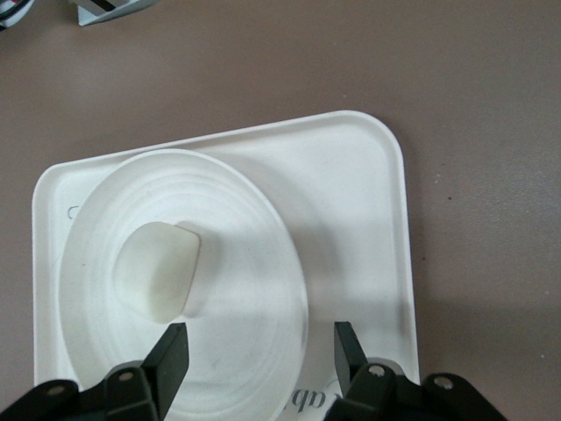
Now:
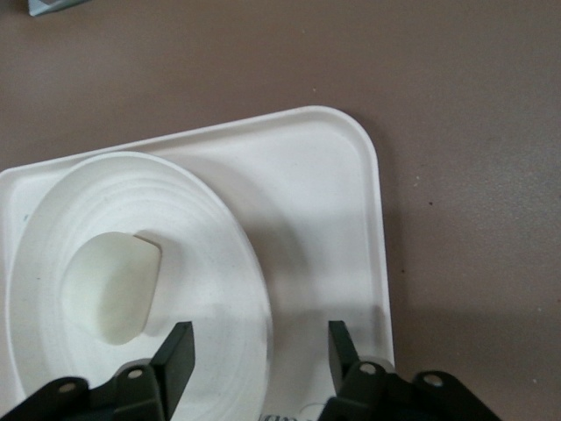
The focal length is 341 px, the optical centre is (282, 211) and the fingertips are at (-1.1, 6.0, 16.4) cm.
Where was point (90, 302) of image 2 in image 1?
[142, 282]
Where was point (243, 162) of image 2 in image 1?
[278, 161]
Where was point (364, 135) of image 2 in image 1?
[391, 137]
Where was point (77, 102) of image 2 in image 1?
[122, 103]
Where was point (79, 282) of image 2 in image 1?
[131, 265]
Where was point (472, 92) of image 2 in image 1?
[488, 99]
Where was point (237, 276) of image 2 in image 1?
[272, 264]
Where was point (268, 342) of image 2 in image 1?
[303, 328]
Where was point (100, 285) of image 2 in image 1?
[151, 267]
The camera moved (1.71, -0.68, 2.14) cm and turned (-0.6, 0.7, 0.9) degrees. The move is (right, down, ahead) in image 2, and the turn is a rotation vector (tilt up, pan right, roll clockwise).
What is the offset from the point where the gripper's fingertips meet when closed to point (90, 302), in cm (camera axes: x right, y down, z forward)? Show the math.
Same point in image 1: (142, 282)
Lens distortion: small
Without the rotation = (142, 282) rotated by (0.6, -0.7, -0.9) degrees = (139, 281)
Parallax in x = 139 − 90 = 49 px
Pixels from centre = 139 − 282 = -143 px
Depth = (focal length × move right − pixels from centre × move ahead) / parallax = (341 × 1.71 − (-143) × 2.14) / 49 = (583.11 − (-306.02)) / 49 = 889.13 / 49 = 18.1 cm
Right of the camera = (x − centre x) × depth / focal length = (90 − 282) × 18.1 / 341 = -10.2 cm
Down from the camera = (y − centre y) × depth / focal length = (302 − 211) × 18.1 / 341 = 4.8 cm
From the fingertips = (right, down, depth) − fingertips = (-10.2, 4.8, 18.1) − (-1.1, 6.0, 16.4) = (-9.1, -1.2, 1.7) cm
Between the fingers? no
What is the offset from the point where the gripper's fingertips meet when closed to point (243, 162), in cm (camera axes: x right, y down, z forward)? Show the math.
Same point in image 1: (278, 161)
Lens distortion: small
Without the rotation = (278, 161) rotated by (0.6, -0.7, -0.9) degrees = (273, 157)
Parallax in x = 273 − 243 = 30 px
Pixels from centre = 273 − 282 = -9 px
Depth = (focal length × move right − pixels from centre × move ahead) / parallax = (341 × 1.71 − (-9) × 2.14) / 30 = (583.11 − (-19.26)) / 30 = 602.37 / 30 = 20.1 cm
Right of the camera = (x − centre x) × depth / focal length = (243 − 282) × 20.1 / 341 = -2.3 cm
Down from the camera = (y − centre y) × depth / focal length = (162 − 211) × 20.1 / 341 = -2.9 cm
From the fingertips = (right, down, depth) − fingertips = (-2.3, -2.9, 20.1) − (-1.1, 6.0, 16.4) = (-1.2, -8.9, 3.7) cm
Between the fingers? no
